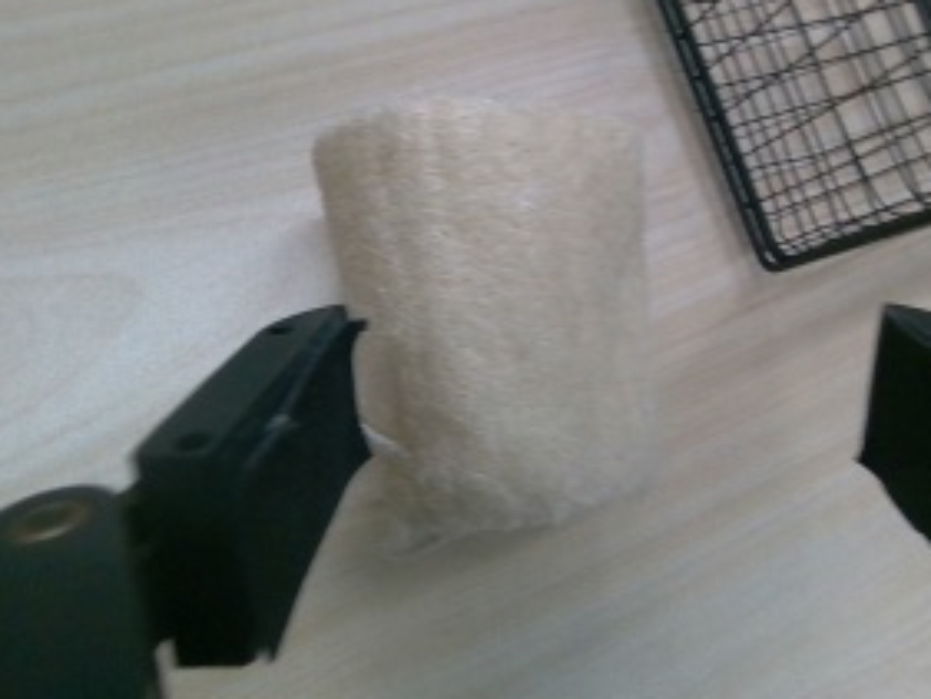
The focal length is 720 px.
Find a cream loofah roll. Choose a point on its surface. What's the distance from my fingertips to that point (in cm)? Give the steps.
Where the fingertips would meet: pixel (605, 349), depth ≈ 11.4 cm
Cream loofah roll: pixel (482, 193), depth ≈ 12.3 cm
Forward = object depth − fingertip depth = 12.3 − 11.4 = 0.9 cm
Right of the fingertips ≈ -2.0 cm
Down from the fingertips ≈ -2.6 cm
Total distance = √(forward² + right² + down²) = √(0.9² + (-2.0)² + (-2.6)²) = 3.4 cm
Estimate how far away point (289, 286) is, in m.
0.172
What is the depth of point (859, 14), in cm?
23.1
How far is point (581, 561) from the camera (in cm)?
18.2
